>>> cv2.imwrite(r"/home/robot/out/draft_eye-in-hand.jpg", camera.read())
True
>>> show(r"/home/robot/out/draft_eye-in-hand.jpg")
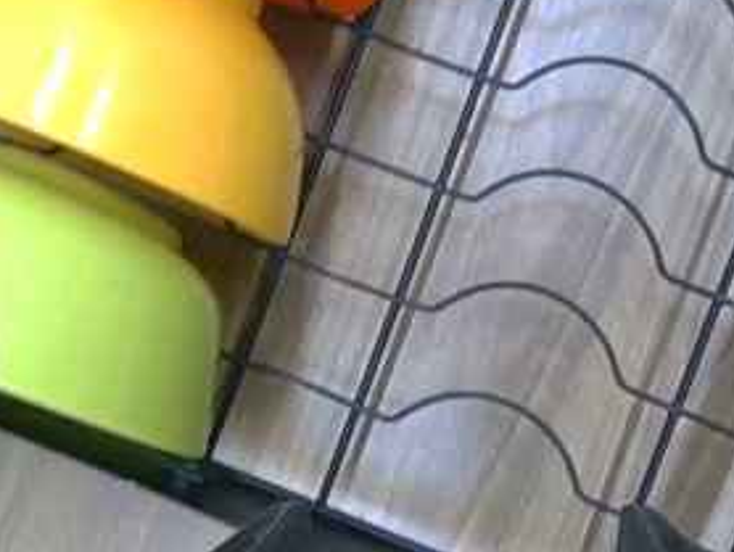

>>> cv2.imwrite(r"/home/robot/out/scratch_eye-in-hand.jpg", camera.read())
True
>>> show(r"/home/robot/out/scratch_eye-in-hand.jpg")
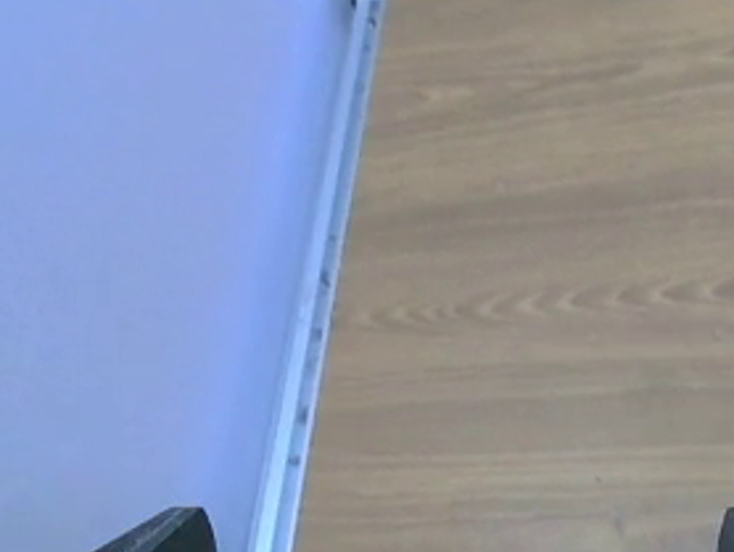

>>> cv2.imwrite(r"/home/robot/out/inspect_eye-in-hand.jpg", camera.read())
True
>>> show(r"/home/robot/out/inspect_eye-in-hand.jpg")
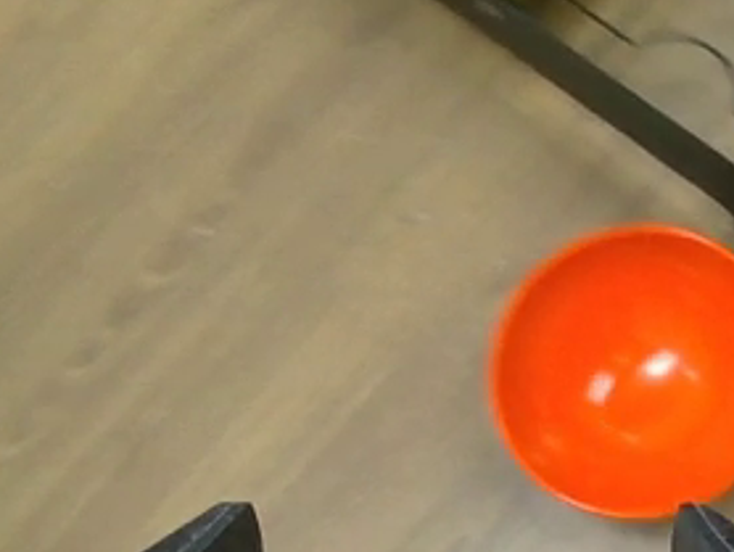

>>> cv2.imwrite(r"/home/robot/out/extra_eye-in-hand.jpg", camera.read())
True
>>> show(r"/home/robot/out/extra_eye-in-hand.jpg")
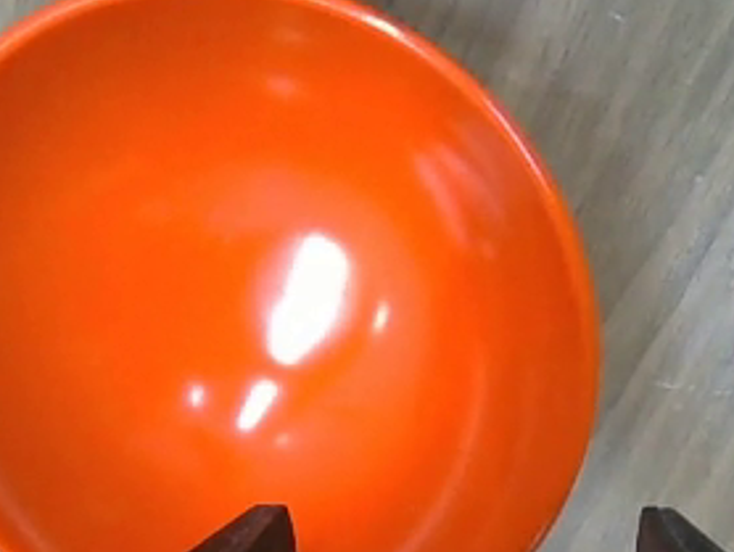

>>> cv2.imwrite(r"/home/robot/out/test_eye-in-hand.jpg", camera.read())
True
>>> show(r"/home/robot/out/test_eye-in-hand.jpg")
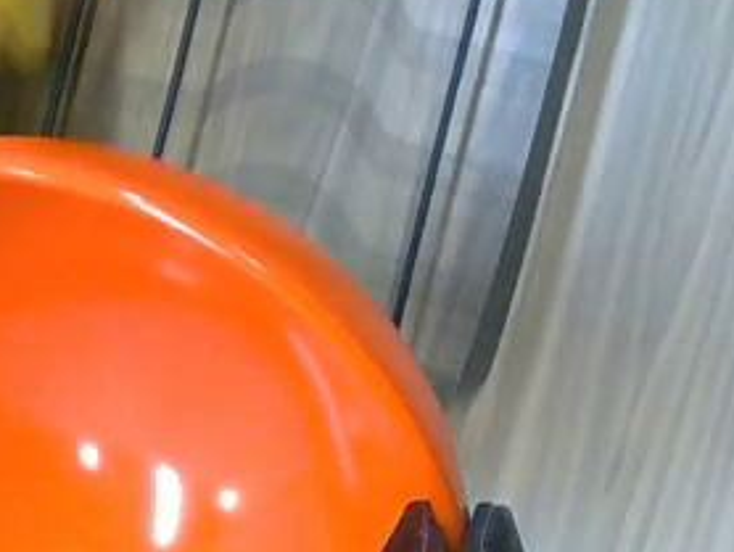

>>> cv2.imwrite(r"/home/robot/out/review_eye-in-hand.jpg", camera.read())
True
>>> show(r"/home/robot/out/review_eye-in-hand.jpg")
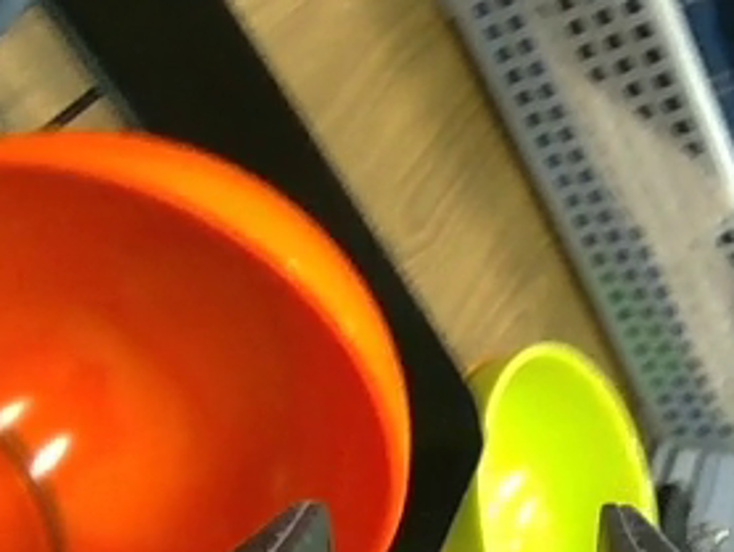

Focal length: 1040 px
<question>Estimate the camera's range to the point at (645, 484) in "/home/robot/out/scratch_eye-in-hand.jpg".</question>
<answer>49.3 cm</answer>
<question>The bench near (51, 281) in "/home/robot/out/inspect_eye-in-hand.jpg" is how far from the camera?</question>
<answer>56.4 cm</answer>
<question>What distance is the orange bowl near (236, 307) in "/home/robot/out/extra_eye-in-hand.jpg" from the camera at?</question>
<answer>20.3 cm</answer>
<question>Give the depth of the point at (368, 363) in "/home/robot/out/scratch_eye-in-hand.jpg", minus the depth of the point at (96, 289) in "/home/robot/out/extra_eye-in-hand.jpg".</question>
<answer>39.5 cm</answer>
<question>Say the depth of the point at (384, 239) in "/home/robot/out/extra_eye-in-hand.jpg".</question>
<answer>19.6 cm</answer>
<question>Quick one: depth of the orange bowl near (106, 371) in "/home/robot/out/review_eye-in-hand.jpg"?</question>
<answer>21.7 cm</answer>
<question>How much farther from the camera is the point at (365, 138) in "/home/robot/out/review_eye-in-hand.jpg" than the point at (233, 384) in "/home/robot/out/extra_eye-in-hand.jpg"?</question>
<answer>19.9 cm</answer>
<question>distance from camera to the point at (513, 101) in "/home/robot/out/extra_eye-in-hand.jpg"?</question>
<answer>20.1 cm</answer>
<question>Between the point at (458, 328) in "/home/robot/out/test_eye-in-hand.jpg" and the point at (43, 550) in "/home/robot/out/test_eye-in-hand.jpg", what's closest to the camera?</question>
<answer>The point at (43, 550) in "/home/robot/out/test_eye-in-hand.jpg"</answer>
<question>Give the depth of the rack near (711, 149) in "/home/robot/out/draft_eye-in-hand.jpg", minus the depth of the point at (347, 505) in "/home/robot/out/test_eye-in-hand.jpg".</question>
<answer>16.5 cm</answer>
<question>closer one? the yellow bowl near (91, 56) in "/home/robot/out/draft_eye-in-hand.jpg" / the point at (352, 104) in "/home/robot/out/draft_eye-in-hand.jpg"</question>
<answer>The yellow bowl near (91, 56) in "/home/robot/out/draft_eye-in-hand.jpg"</answer>
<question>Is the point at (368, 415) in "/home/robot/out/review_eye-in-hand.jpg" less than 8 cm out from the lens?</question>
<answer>No</answer>
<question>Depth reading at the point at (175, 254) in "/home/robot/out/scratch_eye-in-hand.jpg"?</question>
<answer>55.9 cm</answer>
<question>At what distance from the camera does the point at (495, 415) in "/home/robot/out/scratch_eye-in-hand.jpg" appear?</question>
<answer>54.4 cm</answer>
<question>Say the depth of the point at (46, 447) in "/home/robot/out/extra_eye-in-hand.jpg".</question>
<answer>19.1 cm</answer>
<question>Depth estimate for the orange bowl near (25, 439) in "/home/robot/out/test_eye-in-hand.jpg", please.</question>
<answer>18.0 cm</answer>
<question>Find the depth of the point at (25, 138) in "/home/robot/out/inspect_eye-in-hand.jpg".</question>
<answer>60.3 cm</answer>
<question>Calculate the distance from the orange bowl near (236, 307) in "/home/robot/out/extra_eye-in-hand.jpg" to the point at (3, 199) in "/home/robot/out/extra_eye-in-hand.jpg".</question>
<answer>4.6 cm</answer>
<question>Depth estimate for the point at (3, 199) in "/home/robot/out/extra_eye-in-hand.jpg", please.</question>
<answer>17.9 cm</answer>
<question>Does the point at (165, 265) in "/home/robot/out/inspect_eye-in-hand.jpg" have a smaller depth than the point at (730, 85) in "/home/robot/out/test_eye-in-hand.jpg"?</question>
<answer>No</answer>
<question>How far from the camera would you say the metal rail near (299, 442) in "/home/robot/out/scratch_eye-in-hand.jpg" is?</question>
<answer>58.9 cm</answer>
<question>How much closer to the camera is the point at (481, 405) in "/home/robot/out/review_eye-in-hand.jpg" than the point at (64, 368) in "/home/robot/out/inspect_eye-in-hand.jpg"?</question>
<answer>25.1 cm</answer>
